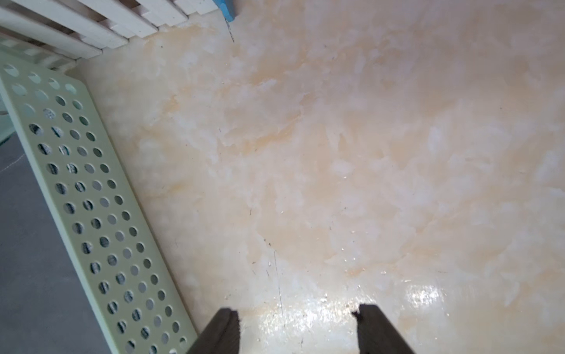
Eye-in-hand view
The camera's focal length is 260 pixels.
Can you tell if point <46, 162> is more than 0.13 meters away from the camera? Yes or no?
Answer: Yes.
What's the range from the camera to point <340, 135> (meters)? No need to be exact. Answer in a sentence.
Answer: In this image, the depth of point <340, 135> is roughly 0.22 meters.
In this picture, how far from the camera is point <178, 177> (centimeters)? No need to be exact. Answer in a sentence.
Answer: The z-distance from the camera to point <178, 177> is 25 centimeters.
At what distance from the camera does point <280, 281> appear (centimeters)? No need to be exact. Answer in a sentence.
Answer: The distance between the lens and point <280, 281> is 24 centimeters.
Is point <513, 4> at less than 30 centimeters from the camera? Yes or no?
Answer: Yes.
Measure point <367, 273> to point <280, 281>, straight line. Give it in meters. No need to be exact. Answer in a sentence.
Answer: From point <367, 273> to point <280, 281> it is 0.08 meters.
